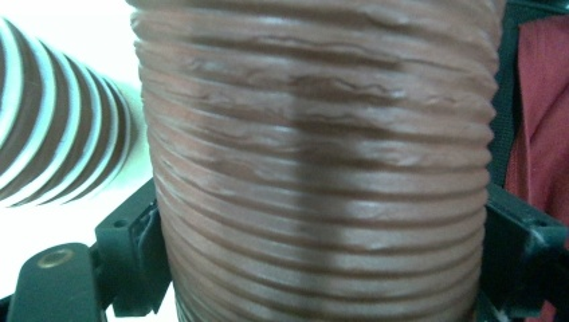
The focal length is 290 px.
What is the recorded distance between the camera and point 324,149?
45 millimetres

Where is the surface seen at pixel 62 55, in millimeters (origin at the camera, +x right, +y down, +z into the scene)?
(-104, -49, 135)

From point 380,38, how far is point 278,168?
0.081ft

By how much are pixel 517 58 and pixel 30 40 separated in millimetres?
318

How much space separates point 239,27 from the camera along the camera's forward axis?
0.143 ft

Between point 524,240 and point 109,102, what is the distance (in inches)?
7.22

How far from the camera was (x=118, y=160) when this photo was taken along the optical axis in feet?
0.558

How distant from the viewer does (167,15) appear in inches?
1.91

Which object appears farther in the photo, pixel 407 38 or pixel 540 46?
pixel 540 46

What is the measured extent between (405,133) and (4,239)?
22.5 centimetres

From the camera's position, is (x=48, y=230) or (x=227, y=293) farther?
(x=48, y=230)

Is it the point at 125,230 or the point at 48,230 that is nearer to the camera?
the point at 125,230

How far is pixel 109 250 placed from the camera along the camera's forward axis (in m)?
0.063

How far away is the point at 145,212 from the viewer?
0.069 m

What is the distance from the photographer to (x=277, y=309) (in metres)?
0.051

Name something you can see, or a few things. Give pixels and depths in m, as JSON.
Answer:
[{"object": "ribbed brown cup", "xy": [322, 167], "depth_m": 0.046}]

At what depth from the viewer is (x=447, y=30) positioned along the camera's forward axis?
4.5cm

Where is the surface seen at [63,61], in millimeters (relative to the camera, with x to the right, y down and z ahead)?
(-102, -46, 133)
